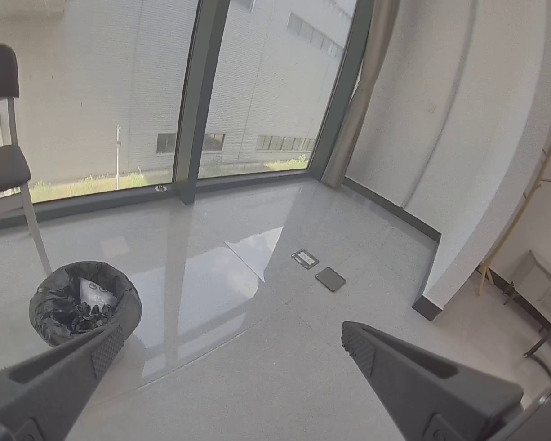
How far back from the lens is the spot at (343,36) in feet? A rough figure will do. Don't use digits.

six feet

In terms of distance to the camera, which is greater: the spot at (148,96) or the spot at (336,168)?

the spot at (336,168)

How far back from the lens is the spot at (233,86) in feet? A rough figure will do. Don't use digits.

four feet

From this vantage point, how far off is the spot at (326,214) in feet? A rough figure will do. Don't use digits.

six feet

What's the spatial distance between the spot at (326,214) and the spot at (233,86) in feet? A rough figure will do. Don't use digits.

four feet

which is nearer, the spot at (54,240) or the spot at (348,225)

the spot at (54,240)

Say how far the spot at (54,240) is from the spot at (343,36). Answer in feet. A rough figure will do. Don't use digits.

eight feet

